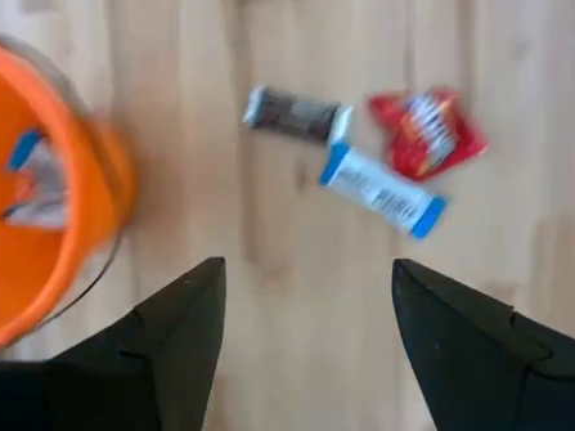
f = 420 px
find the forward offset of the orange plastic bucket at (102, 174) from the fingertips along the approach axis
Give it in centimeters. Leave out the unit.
12.8
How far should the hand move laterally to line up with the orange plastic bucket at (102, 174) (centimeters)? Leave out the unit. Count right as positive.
-10.6
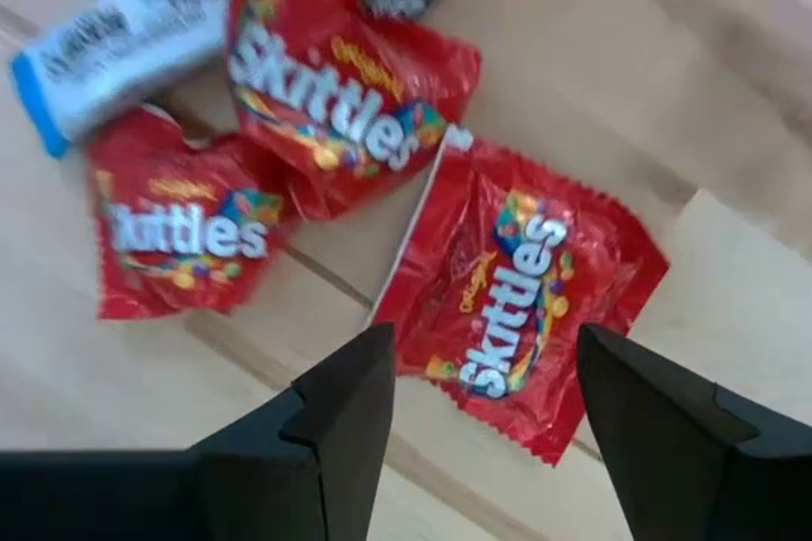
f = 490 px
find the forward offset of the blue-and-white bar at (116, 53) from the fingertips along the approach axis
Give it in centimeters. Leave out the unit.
5.2
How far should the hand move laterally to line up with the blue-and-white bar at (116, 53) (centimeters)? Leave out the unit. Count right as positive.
-10.5
